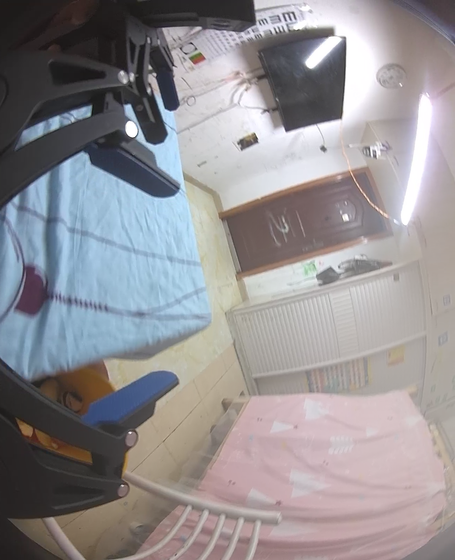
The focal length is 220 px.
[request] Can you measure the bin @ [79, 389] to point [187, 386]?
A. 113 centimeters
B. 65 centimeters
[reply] A
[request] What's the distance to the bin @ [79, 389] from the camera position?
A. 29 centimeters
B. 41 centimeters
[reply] A
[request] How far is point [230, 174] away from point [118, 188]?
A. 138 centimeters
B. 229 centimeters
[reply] B
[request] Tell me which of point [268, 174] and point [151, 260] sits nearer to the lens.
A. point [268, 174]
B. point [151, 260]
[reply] B
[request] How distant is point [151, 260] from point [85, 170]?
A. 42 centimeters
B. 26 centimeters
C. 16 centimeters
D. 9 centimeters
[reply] C
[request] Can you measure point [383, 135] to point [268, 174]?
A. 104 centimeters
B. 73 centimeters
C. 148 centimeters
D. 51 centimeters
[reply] C
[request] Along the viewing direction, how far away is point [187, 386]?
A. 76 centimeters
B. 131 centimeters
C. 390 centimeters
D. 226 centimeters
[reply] B
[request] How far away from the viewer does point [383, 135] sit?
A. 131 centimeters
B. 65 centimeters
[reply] A
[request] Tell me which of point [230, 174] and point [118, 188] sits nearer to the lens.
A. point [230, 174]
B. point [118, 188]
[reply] B
